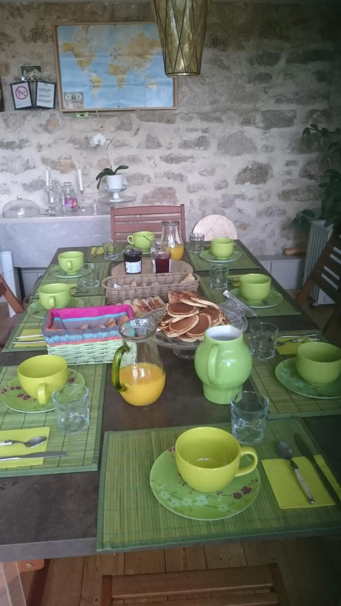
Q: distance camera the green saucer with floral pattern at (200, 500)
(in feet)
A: 3.8
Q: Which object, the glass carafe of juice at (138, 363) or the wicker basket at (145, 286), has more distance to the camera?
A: wicker basket
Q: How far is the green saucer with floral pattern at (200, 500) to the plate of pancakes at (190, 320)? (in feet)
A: 1.9
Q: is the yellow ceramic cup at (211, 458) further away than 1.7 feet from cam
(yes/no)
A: yes
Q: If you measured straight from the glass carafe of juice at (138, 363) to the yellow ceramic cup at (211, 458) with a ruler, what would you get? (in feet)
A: 1.0
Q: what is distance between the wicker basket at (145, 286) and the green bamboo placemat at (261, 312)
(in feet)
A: 1.2
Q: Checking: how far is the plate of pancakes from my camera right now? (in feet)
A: 5.4
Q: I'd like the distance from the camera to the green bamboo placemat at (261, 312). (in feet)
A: 6.3
